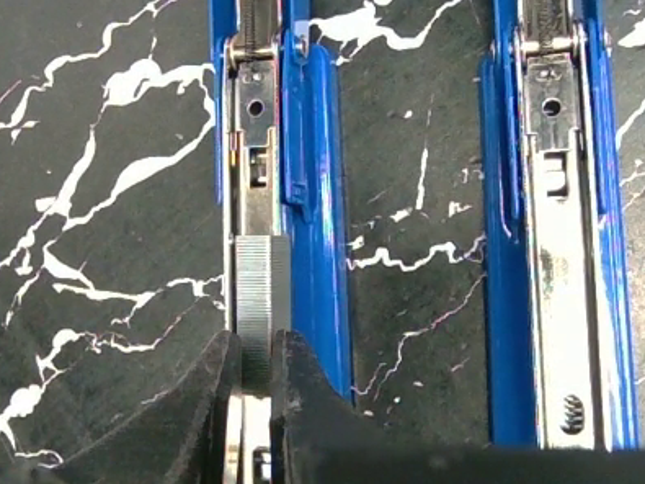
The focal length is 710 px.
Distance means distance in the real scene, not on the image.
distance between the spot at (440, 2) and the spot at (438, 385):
106 millimeters
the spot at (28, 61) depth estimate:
234 millimeters
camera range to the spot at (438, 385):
198 millimeters
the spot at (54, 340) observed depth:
229 millimeters
